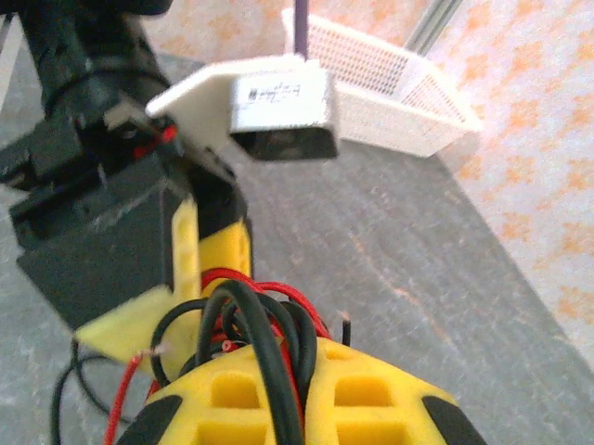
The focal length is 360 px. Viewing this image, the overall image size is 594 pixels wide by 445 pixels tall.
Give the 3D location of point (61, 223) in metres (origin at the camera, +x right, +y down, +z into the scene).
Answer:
(-0.090, 0.002, 0.135)

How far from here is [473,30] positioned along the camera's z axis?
684mm

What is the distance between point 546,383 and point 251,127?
1.664 ft

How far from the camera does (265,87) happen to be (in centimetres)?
14.0

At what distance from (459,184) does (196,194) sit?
0.63 metres

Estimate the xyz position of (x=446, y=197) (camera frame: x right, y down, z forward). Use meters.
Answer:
(0.259, -0.038, 0.641)

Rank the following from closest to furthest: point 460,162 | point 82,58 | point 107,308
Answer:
point 107,308 → point 82,58 → point 460,162

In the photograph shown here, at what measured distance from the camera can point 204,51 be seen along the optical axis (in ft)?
2.21

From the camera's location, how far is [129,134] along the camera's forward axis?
0.13 meters

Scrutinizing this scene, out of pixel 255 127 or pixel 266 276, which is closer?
pixel 255 127

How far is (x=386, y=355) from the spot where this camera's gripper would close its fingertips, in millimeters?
317

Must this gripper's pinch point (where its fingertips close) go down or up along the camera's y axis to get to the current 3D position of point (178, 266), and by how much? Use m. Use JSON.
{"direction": "up", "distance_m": 0.019}

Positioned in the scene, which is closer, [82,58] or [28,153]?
[28,153]

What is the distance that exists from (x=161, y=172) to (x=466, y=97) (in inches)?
28.05

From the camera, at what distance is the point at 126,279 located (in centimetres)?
11.6

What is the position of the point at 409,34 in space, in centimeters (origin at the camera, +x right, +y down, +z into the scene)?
(23.3, -39.5, 76.8)

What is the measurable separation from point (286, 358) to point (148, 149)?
10.5 cm

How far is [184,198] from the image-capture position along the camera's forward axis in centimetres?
13.3

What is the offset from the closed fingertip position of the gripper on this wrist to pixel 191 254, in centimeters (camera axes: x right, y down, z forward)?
(-4.0, -2.2, 3.9)

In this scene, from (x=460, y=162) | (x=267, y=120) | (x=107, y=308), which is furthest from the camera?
(x=460, y=162)

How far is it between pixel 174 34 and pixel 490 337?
68.8cm

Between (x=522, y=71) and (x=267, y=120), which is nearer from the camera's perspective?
(x=267, y=120)

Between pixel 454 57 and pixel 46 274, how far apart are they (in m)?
0.80

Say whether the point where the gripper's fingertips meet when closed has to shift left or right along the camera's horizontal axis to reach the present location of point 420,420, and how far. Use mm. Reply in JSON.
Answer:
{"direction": "right", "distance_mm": 19}

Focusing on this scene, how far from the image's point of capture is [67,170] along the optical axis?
126 millimetres

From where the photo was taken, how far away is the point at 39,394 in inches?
9.64

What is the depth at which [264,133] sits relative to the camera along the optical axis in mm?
142
